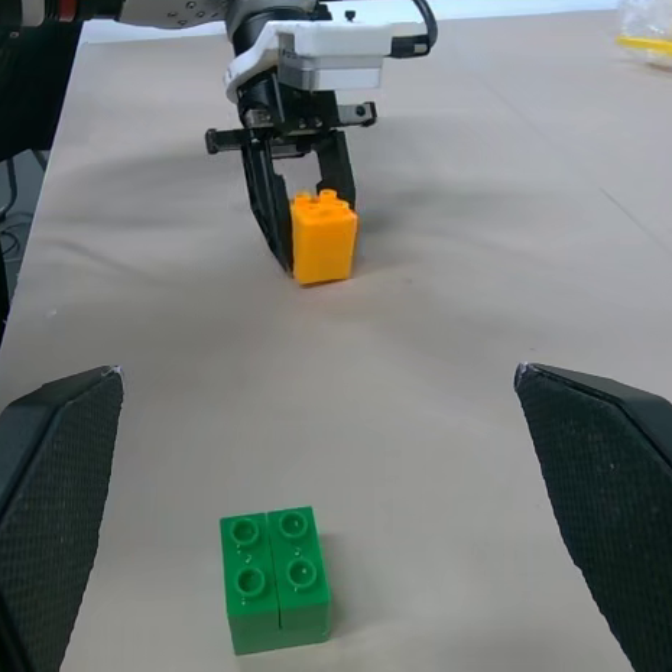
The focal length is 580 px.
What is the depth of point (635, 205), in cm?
36.2
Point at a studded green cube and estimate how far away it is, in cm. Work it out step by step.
Pixel: (278, 593)
Opposite edges: (225, 587), (325, 573)
Span in the image = √((325 − 225)² + (587 − 573)²) = 101 px
Real span ≈ 2.9 cm
Depth = focal length × real span / span in the image = 580 × 2.9 / 101 = 16.7 cm
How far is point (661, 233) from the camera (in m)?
0.338
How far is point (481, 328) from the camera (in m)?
0.283
